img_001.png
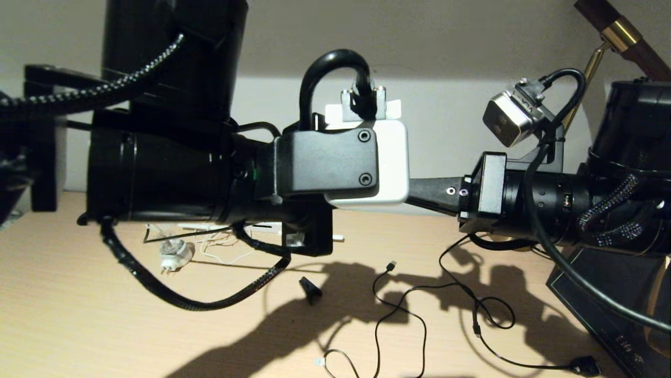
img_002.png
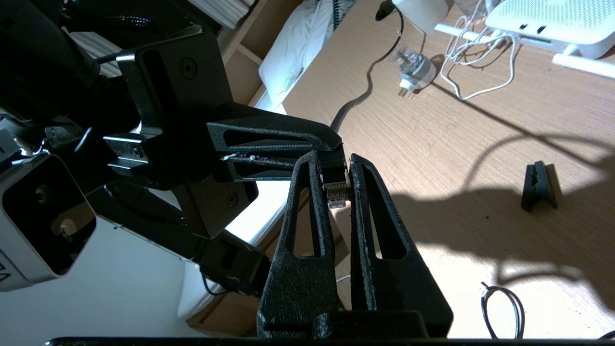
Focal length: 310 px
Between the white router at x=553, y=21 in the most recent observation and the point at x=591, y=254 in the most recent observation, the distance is 31.2 centimeters.
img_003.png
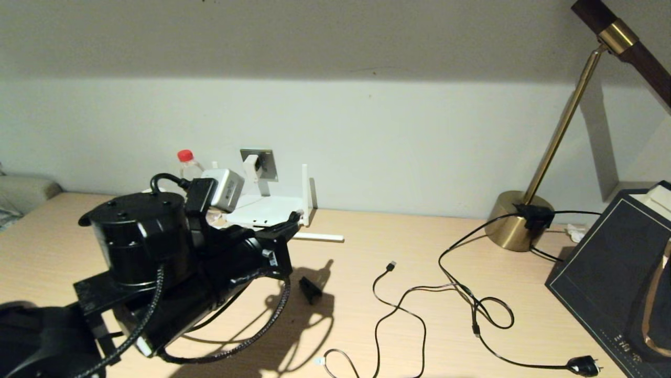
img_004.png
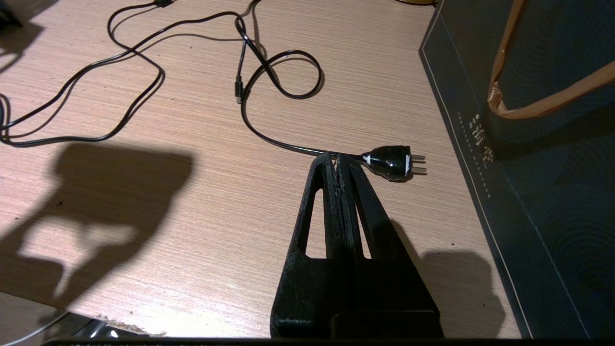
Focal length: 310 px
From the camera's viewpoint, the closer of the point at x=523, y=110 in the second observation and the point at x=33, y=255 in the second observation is the point at x=33, y=255 in the second observation.
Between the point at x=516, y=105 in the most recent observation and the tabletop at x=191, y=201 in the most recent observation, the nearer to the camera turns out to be the point at x=516, y=105 in the most recent observation.
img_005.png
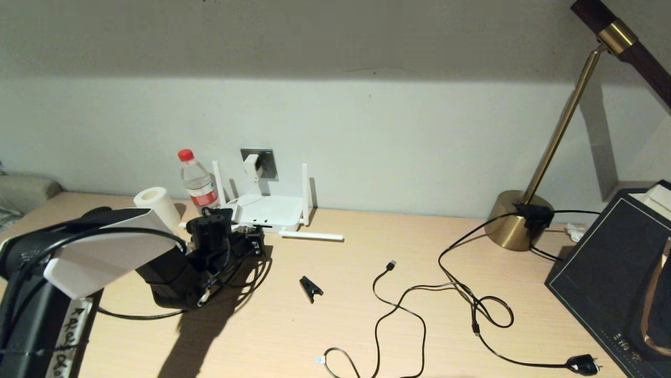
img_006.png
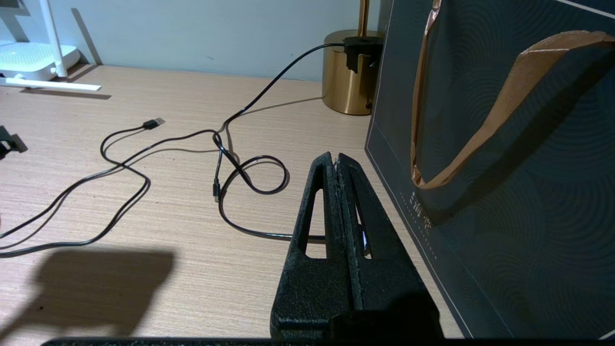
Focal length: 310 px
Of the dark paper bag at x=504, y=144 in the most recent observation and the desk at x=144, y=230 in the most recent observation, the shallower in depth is the dark paper bag.
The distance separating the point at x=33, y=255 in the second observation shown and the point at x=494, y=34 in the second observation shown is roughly 61.3 centimeters.
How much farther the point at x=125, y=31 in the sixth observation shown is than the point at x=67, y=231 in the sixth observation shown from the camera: 27.6 centimeters.
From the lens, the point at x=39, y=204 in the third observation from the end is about 28.1 centimeters away.
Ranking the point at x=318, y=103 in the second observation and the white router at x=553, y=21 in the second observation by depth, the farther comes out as the point at x=318, y=103 in the second observation.
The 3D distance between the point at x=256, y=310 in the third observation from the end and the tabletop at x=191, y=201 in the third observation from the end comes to 11.2 centimeters.
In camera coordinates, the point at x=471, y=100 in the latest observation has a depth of 22.3 centimeters.
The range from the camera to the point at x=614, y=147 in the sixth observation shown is 14.0 centimeters.
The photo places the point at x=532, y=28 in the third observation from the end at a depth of 19.1 centimeters.
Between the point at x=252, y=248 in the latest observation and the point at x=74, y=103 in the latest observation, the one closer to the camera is the point at x=252, y=248 in the latest observation.
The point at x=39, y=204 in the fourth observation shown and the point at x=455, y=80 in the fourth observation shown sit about 40.4 centimeters from each other.
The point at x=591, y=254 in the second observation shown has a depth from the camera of 30.8 centimeters.
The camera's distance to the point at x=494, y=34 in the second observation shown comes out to 49.4 centimeters.
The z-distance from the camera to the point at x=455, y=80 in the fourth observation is 29.5 centimeters.
